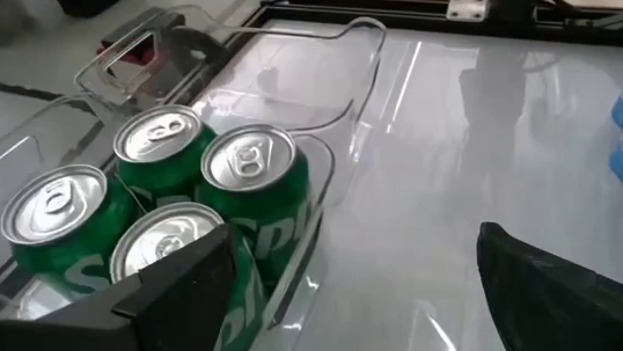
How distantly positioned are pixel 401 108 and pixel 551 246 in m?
0.209

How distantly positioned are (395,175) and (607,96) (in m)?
0.260

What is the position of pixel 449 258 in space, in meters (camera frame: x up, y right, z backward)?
(-0.066, 0.109, -0.290)

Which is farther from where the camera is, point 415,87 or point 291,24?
point 291,24

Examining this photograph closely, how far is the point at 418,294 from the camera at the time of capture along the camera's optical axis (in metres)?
0.274

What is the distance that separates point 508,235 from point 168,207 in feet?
0.508

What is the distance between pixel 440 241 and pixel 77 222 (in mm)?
251

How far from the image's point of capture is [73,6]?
2.957 m

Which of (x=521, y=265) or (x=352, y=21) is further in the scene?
(x=352, y=21)

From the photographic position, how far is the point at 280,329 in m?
0.270

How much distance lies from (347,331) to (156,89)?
1.091 ft

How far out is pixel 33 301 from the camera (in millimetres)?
307

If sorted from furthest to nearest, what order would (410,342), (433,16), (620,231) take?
1. (433,16)
2. (620,231)
3. (410,342)

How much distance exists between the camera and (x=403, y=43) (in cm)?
51.6

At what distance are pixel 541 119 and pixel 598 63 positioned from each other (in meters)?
0.140

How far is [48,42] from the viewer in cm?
274.6

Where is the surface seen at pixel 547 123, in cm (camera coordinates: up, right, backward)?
(5.4, 24.5, -37.8)

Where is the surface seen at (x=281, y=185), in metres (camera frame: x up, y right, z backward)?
(-0.006, -0.015, -0.201)

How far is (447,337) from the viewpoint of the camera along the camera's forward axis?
9.89 inches

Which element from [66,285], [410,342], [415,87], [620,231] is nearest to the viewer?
[66,285]

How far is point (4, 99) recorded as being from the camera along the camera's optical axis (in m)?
2.294

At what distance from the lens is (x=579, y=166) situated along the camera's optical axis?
1.101 ft

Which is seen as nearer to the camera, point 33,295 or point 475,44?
point 33,295
